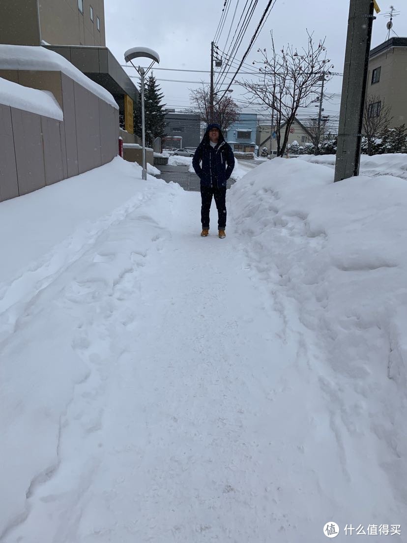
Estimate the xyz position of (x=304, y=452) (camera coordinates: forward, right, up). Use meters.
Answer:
(1.98, 0.54, -0.97)

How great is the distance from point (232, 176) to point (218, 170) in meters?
13.1

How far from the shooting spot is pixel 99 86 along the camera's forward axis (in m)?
11.6

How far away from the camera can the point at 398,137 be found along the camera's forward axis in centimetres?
1806

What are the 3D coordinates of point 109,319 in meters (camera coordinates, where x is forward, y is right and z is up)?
(3.17, -0.80, -0.41)

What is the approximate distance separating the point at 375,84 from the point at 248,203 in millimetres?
26118

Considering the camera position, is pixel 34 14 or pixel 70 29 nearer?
pixel 34 14

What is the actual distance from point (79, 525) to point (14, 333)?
5.17 feet

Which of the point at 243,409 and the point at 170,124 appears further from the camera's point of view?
the point at 170,124

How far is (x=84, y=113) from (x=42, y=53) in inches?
71.6

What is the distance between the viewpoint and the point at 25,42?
11.1 m

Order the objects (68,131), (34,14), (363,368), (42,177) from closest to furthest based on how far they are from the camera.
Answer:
(363,368) < (42,177) < (68,131) < (34,14)

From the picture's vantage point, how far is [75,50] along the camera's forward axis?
15.5 metres

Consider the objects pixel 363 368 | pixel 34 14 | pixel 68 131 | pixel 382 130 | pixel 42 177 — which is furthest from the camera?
pixel 382 130

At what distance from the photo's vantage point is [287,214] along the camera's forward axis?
17.3ft

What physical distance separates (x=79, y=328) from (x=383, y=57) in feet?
101

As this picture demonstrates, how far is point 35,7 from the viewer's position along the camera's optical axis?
10.8m

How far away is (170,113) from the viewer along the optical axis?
64.2 metres

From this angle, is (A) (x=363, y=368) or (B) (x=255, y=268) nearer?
(A) (x=363, y=368)

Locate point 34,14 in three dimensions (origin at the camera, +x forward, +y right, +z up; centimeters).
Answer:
(1080, -493, 751)

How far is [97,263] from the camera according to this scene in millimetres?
4004

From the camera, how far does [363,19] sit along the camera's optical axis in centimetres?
527

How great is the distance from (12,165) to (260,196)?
432 centimetres
